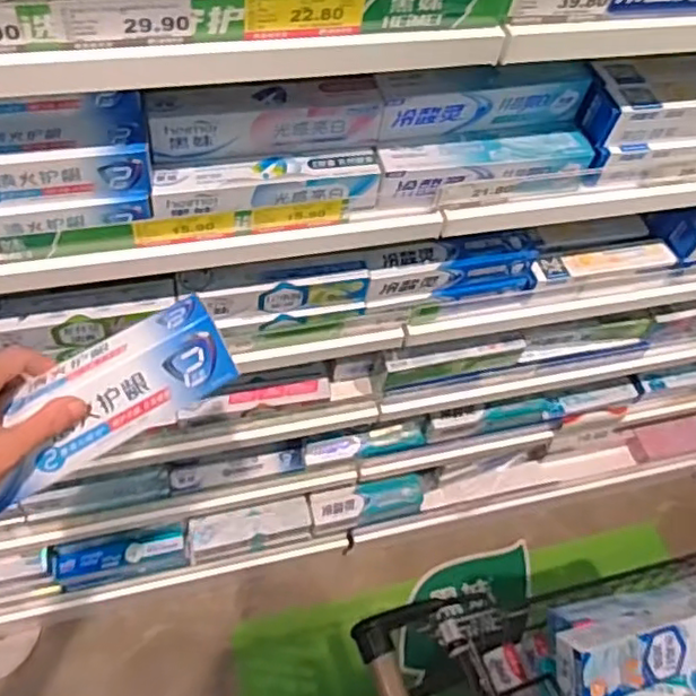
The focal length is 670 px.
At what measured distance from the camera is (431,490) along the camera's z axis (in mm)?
1442

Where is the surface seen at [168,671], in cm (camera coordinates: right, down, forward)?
(-35.0, 60.6, 142.3)

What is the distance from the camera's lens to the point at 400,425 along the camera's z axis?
1264 mm

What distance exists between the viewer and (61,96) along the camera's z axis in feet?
1.786

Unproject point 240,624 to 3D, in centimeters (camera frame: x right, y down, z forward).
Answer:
(-22.1, 53.6, 146.7)

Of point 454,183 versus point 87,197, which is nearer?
point 87,197

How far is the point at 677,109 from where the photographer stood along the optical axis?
68.6 cm

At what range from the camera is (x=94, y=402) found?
459 millimetres

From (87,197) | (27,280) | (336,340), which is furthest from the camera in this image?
(336,340)

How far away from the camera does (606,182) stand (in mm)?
747

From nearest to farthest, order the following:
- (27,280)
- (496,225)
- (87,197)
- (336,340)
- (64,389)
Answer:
(64,389) < (87,197) < (27,280) < (496,225) < (336,340)

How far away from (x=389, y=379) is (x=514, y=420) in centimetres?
37.9

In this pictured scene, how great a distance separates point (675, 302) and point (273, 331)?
653 mm

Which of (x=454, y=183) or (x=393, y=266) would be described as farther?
(x=393, y=266)

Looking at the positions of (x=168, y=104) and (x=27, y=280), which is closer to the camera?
(x=168, y=104)

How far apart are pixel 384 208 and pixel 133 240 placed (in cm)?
25.6

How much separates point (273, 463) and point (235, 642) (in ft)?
1.475

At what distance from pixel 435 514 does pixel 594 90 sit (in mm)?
993

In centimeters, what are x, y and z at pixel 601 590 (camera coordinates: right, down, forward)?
(30.3, 27.9, 88.9)

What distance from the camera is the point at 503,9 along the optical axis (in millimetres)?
504

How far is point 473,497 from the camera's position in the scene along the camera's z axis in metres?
1.491

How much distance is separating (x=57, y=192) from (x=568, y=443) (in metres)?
1.150

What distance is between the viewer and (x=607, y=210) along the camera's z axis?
0.830m
